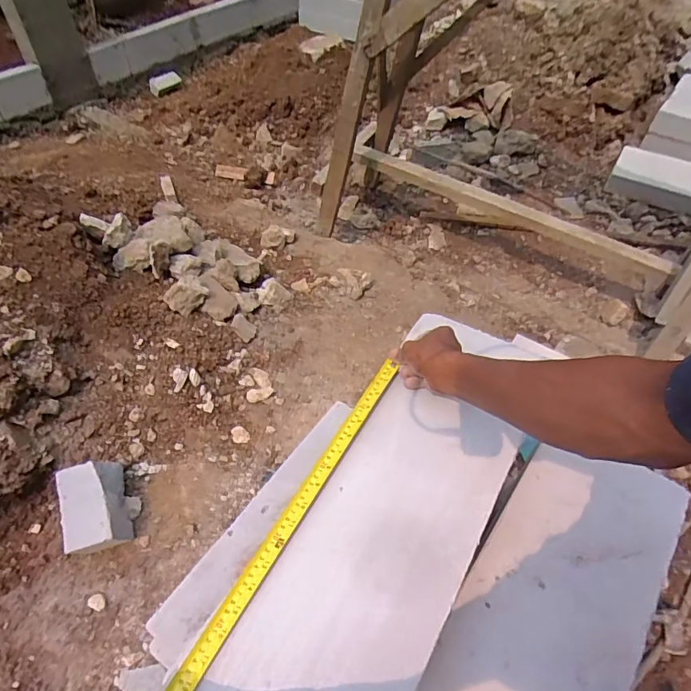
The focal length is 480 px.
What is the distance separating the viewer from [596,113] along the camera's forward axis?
6.989 ft

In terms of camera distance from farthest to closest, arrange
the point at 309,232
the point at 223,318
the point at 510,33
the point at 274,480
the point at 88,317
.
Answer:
the point at 510,33 > the point at 309,232 > the point at 223,318 > the point at 88,317 > the point at 274,480

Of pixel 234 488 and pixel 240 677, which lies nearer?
pixel 240 677

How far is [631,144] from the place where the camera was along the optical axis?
2221 millimetres

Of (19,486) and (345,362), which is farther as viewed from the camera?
(345,362)

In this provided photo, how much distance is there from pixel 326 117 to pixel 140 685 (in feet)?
7.529

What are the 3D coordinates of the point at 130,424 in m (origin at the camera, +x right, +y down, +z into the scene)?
(-0.559, 0.207, 1.192)

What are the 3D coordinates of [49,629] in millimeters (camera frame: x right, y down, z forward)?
(-625, 597, 922)

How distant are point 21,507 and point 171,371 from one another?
18.79 inches

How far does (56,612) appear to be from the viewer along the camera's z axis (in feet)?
3.093

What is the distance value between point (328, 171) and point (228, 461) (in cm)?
110.4

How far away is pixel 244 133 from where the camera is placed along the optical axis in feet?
7.919

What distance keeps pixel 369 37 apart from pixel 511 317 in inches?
39.66

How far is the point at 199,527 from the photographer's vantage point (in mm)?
1098

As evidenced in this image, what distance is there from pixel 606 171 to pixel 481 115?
1.925ft

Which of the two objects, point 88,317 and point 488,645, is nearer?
point 488,645

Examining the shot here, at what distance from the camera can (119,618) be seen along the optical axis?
37.68 inches

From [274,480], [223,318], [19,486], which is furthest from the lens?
[223,318]

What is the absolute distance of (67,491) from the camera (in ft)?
3.346

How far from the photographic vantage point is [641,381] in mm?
361

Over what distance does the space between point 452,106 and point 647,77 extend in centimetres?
79.6

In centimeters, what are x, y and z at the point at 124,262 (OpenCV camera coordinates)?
(-66.6, -24.6, 142.4)

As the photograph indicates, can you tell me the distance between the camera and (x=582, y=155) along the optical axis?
85.58 inches
